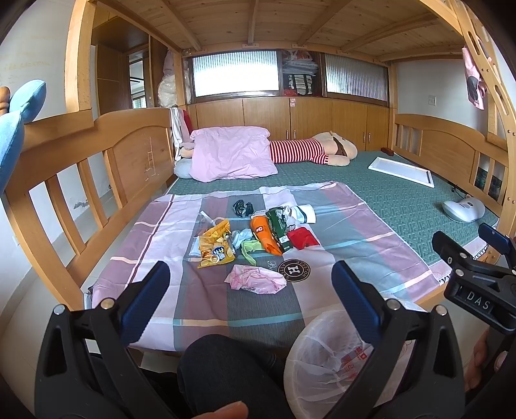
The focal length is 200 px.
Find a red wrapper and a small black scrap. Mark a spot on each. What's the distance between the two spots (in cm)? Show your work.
Red wrapper: pixel (301, 237), depth ≈ 53.6 cm
Small black scrap: pixel (243, 207), depth ≈ 71.0 cm
Difference across the image ≈ 18.9 cm
Depth difference = 71.0 − 53.6 = 17.4 cm
Total distance = √(difference across the image² + depth difference²) = √(18.9² + 17.4²) = 25.7 cm
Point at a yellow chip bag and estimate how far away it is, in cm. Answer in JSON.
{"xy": [215, 245], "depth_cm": 49.3}
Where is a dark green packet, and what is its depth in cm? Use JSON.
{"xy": [277, 228], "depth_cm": 52.3}
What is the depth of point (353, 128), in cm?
153.2
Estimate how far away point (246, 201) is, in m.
0.827
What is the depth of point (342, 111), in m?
1.465
